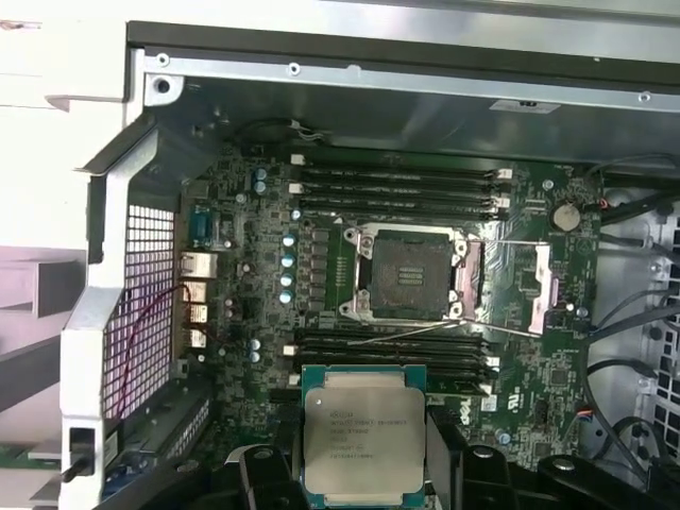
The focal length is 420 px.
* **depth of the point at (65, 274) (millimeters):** 311
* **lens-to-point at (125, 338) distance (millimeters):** 210
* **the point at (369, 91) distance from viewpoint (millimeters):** 167
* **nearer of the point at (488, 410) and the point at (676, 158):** point at (676, 158)
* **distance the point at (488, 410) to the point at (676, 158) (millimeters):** 220
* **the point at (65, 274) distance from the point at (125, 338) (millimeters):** 144
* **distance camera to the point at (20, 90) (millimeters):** 318
